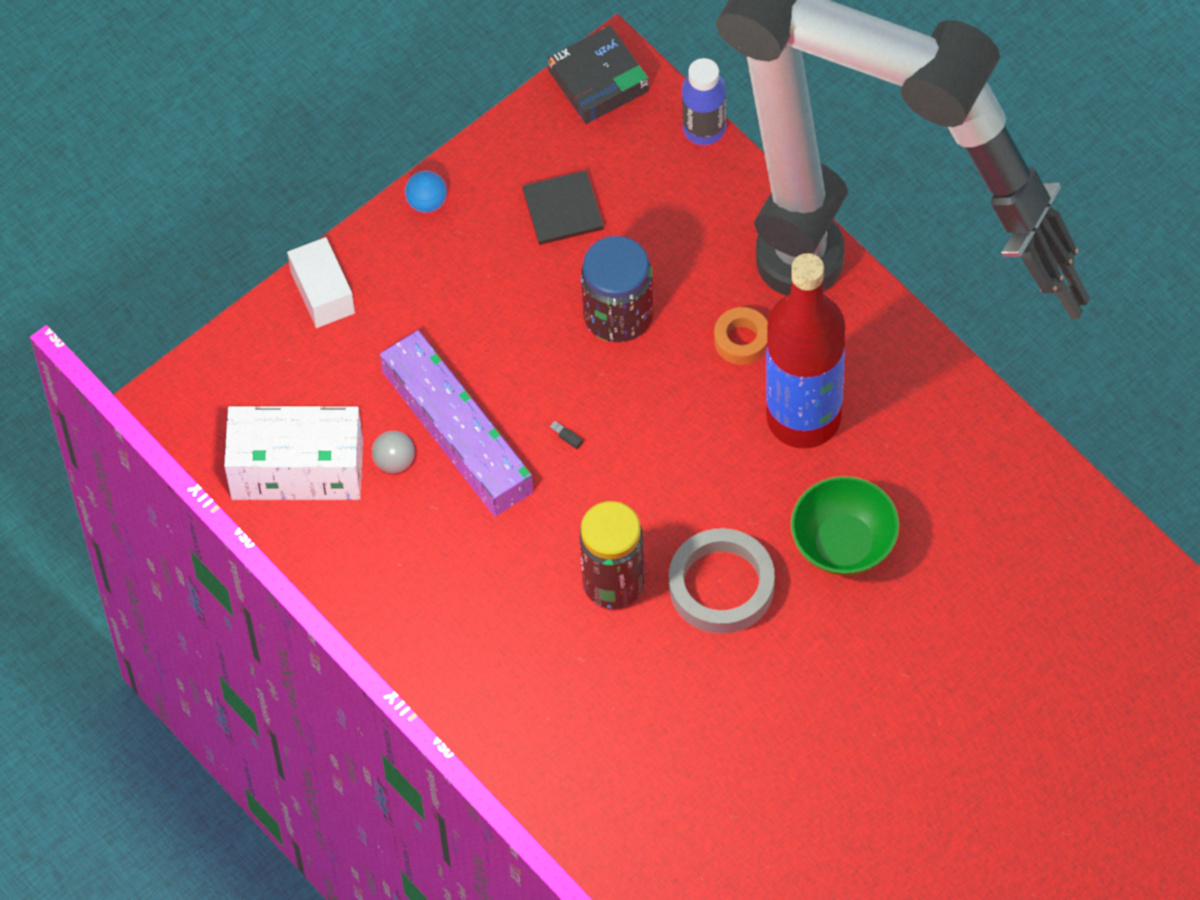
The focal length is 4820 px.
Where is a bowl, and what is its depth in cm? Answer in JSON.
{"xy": [844, 525], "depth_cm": 478.7}
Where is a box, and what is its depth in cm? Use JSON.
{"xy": [456, 423], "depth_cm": 480.9}
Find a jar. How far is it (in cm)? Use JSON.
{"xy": [612, 555], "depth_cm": 464.9}
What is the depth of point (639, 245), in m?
4.823
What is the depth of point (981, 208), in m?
5.656
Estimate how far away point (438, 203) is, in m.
4.945
